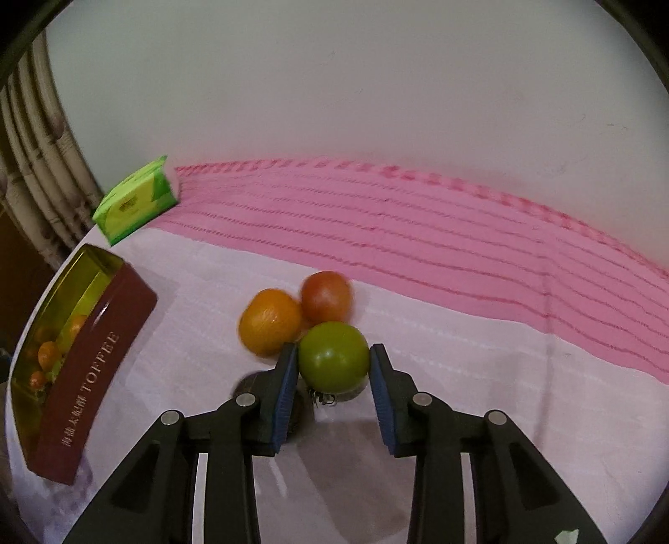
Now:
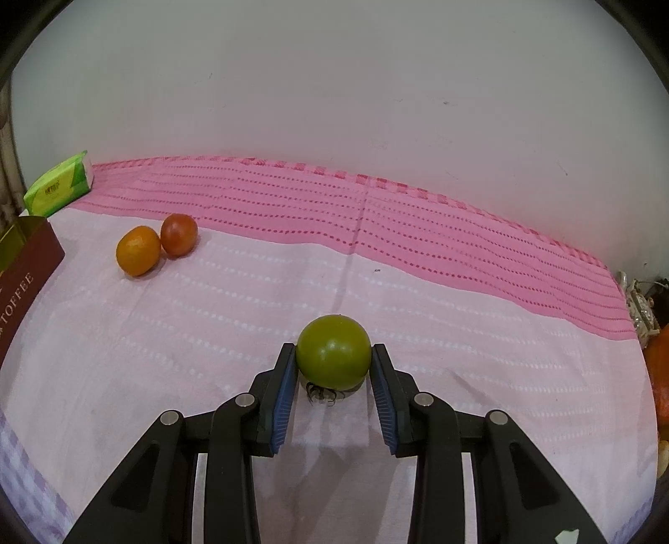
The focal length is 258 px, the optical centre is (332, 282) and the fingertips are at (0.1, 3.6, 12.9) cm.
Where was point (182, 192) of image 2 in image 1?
[312, 216]
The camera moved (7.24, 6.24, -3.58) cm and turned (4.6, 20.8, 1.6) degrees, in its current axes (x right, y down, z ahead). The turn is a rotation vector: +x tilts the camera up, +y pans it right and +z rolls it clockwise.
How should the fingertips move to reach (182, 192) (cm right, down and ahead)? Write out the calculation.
In image 1: (312, 216)
Lens distortion: too large to triangulate
Estimated depth ≈ 24.4 cm
Right of the camera ≈ -17.1 cm
Down from the camera ≈ -10.2 cm
Offset = (right, down, depth) - fingertips = (-17.1, -10.2, 24.4) - (0.1, 3.6, 12.9) = (-17.2, -13.8, 11.5) cm
Is that point where the fingertips would close? no
